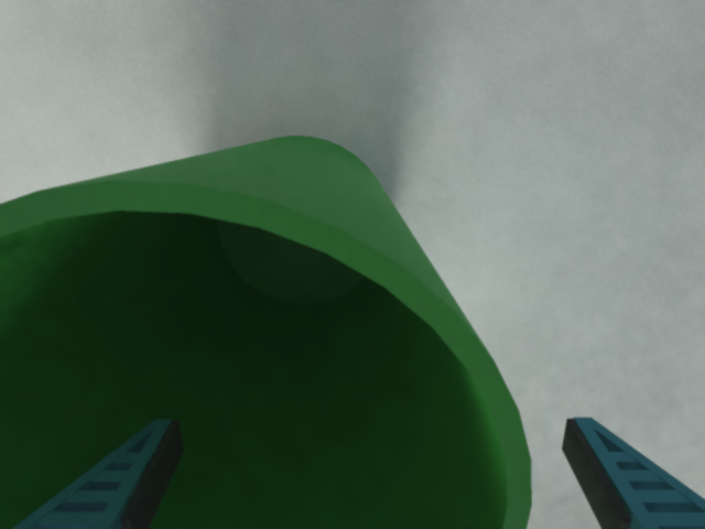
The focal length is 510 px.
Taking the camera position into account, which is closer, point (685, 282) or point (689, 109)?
point (689, 109)

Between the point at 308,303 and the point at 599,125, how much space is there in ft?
0.359

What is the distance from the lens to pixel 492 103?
0.154m

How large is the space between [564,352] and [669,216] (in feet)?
0.191

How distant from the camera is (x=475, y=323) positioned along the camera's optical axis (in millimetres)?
183

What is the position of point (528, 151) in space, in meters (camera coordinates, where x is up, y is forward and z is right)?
(0.035, 0.159, 0.055)

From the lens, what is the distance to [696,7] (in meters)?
0.142

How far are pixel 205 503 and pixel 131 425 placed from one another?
23mm

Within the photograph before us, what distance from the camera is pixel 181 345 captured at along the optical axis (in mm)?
135

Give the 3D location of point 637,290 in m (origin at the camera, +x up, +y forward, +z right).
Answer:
(-0.009, 0.176, 0.099)

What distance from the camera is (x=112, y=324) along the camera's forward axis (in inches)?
4.44

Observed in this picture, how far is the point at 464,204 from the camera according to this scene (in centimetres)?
16.6

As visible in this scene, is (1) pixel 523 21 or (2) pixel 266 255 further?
(2) pixel 266 255

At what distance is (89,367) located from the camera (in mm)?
105

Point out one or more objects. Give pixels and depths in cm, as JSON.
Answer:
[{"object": "cup", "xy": [250, 349], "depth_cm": 15.2}]

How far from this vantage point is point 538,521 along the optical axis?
22.0 cm

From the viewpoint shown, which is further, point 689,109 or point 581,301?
point 581,301
